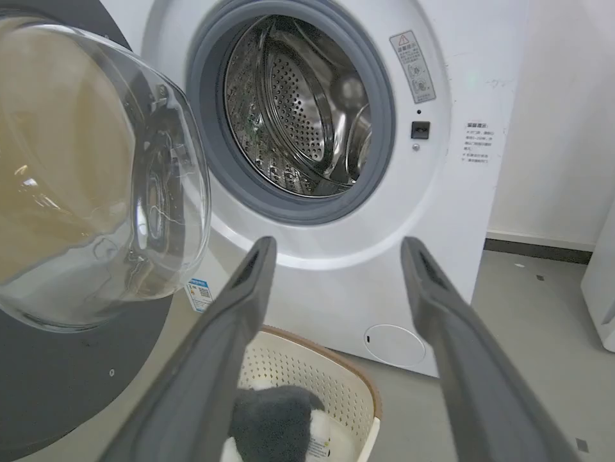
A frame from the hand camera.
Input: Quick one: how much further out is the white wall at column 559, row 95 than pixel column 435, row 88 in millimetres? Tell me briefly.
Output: The white wall at column 559, row 95 is farther by 314 mm.
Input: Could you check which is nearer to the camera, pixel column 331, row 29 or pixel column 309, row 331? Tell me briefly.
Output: It's pixel column 331, row 29.
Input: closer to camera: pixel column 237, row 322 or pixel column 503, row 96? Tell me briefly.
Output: Pixel column 237, row 322 is in front.
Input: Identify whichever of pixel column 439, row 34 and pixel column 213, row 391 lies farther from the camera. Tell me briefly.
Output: Pixel column 439, row 34 is further away.
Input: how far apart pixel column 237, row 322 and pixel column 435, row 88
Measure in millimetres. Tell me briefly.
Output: Roughly 371 mm.
